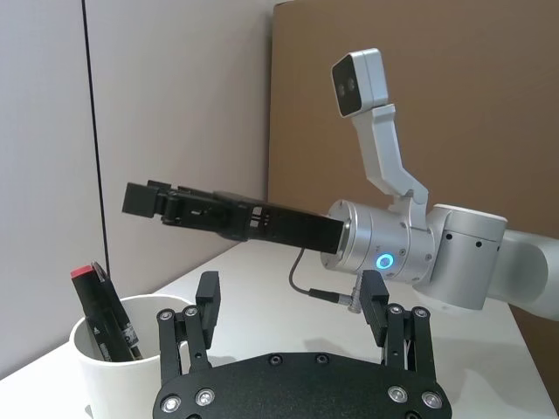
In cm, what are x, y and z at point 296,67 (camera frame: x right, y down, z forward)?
(3.9, -31.1, 74.1)

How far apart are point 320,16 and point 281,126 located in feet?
0.775

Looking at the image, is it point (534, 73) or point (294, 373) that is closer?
point (294, 373)

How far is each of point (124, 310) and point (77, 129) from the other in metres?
0.234

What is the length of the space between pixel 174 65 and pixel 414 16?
1.448ft

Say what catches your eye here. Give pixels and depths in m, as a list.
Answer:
- cup (118,367): 0.209 m
- pen (103,315): 0.255 m

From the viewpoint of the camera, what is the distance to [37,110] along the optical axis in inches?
13.64

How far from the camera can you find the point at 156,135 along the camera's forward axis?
50.5cm

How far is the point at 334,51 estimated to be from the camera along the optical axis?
69.9 centimetres

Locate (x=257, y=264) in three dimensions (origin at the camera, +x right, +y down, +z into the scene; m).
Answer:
(-0.041, 0.102, 0.655)

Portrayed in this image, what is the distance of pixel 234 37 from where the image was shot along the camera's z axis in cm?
65.4

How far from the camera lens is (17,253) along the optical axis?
34.8 centimetres

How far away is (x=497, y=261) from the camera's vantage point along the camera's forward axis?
0.955 ft

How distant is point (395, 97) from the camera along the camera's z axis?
26.29 inches

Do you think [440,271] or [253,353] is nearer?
[440,271]

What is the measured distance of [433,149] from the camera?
0.658 m

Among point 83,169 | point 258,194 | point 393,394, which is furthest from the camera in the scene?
point 258,194
